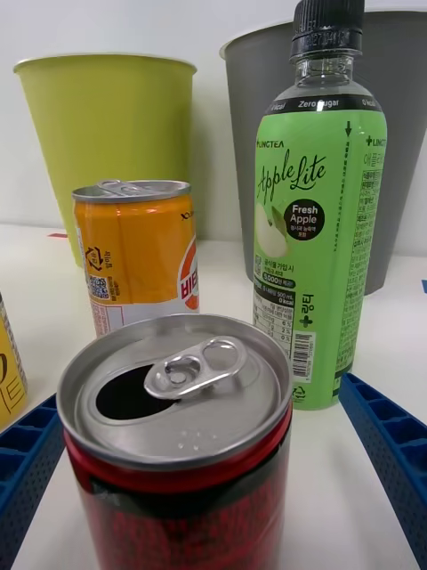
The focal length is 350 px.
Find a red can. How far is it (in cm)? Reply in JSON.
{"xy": [175, 442], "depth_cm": 6.3}
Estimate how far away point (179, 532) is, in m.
0.06
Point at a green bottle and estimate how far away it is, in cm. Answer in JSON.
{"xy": [320, 157], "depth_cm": 15.2}
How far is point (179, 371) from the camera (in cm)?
8.3
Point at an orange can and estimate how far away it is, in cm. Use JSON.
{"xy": [138, 250], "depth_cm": 14.0}
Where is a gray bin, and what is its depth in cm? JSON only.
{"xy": [393, 60], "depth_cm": 25.1}
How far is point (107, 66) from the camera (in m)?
0.33
